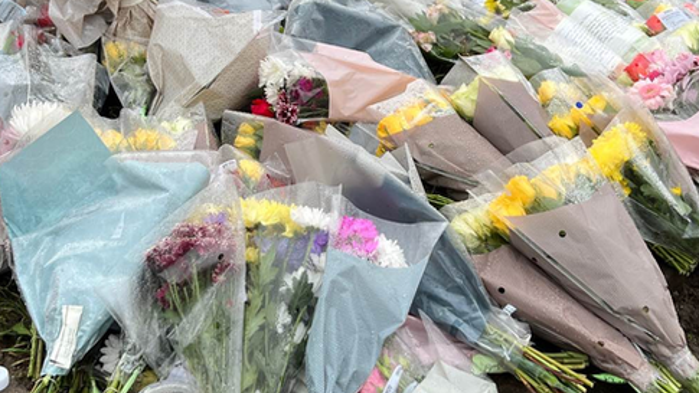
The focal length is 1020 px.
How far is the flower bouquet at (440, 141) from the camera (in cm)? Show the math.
Endpoints: (390, 98), (476, 186)
True size ~ 32.2 cm
Apparent size = sqrt((476 - 390)**2 + (186 - 98)**2) = 123 px
Depth = focal length * true size / apparent size = 1020 * 32.2 / 123 = 267.0 cm
